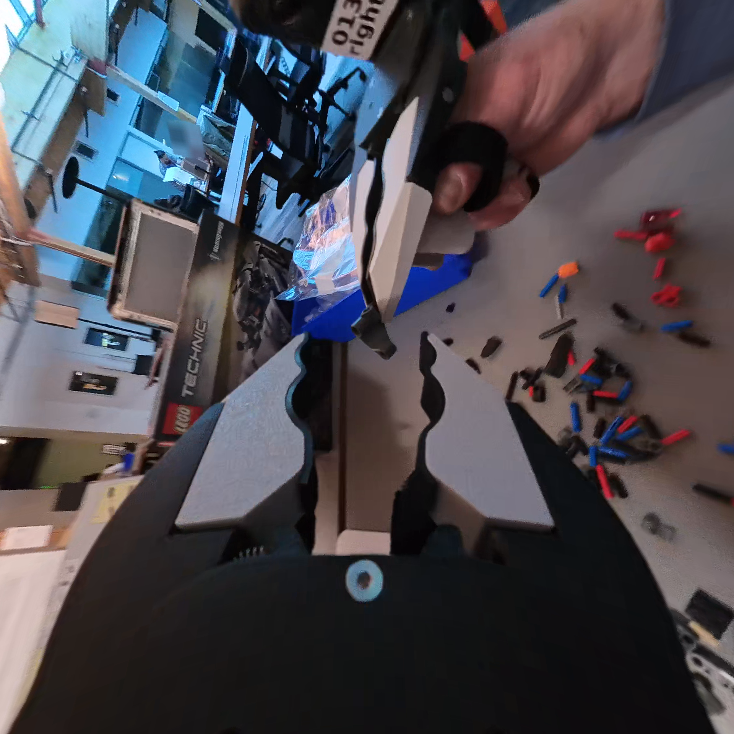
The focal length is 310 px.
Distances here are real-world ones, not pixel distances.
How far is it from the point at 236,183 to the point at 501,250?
97.25 inches

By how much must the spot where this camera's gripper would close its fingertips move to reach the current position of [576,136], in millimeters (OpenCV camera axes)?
(120, -117, 25)

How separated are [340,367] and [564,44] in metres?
0.470

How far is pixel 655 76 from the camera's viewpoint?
163 millimetres

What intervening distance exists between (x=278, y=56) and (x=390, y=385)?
3.691 metres

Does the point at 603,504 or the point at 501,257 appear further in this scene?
the point at 501,257

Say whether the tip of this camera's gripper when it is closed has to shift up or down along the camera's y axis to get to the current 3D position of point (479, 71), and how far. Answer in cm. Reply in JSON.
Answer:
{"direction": "up", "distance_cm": 12.9}

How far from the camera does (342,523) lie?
468 millimetres

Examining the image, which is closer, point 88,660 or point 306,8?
point 88,660

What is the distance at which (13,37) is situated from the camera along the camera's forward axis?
493.5cm

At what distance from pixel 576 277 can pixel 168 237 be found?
29.95 inches

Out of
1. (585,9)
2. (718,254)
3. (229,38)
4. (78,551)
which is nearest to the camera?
(585,9)

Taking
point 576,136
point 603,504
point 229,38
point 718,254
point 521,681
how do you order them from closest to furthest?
1. point 521,681
2. point 603,504
3. point 576,136
4. point 718,254
5. point 229,38

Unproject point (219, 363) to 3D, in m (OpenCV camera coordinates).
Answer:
(-0.216, -0.005, 0.451)

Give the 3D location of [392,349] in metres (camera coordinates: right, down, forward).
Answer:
(0.013, -0.009, 0.156)

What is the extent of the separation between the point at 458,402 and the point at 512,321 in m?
0.269

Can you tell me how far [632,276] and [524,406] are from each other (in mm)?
137

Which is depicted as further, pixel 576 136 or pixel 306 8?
pixel 576 136

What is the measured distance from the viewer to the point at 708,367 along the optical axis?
206 mm

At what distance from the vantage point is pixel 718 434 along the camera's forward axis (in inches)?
7.74

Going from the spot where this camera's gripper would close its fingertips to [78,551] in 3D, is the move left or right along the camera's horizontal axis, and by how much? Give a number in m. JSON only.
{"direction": "left", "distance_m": 0.287}

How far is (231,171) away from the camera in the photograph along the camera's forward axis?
2.565 metres

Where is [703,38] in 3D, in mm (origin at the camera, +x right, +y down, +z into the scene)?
(166, -162, 151)

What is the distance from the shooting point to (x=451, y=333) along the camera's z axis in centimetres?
38.2

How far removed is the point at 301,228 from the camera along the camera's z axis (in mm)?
3000

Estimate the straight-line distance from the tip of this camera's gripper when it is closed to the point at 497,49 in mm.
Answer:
155

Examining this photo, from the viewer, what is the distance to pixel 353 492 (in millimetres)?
463
